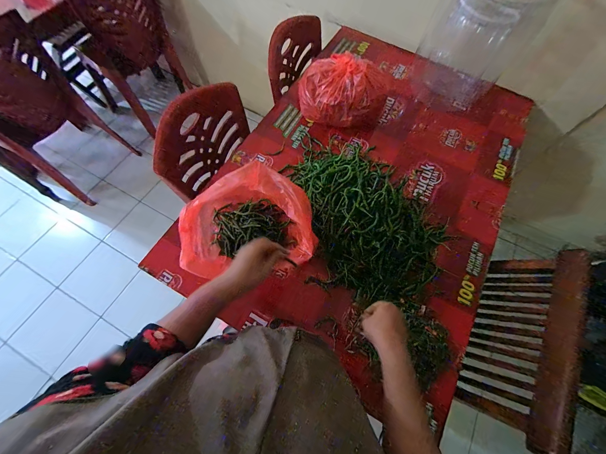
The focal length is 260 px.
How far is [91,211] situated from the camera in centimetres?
153.8

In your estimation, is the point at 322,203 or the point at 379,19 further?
the point at 379,19

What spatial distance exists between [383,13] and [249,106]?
1.058 m

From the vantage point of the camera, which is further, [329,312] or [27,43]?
[27,43]

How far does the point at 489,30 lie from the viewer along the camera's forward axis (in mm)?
823

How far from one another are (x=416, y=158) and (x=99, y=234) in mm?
1701

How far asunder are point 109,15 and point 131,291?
142.7 centimetres

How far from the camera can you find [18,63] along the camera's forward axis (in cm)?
109.1

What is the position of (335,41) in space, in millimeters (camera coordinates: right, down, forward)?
(131, -761, 1050)

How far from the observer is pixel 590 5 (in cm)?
86.6

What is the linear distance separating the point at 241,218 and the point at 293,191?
0.590ft

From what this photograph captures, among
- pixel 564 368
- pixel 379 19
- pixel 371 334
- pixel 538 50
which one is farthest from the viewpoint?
pixel 379 19

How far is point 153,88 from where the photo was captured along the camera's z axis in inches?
70.15

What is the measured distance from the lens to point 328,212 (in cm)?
63.7

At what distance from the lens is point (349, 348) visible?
23.54 inches

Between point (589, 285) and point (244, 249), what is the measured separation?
2.374 ft

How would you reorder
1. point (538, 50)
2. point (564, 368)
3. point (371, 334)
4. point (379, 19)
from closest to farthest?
point (371, 334)
point (564, 368)
point (538, 50)
point (379, 19)

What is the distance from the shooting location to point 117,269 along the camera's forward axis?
1553 millimetres

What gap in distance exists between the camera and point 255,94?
1909mm

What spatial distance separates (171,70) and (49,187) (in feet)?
3.508

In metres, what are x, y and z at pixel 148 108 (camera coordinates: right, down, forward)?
(-1.093, -0.838, 1.820)

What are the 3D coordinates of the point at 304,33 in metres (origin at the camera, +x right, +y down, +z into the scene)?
(0.008, -0.750, 0.992)

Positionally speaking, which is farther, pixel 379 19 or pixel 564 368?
pixel 379 19
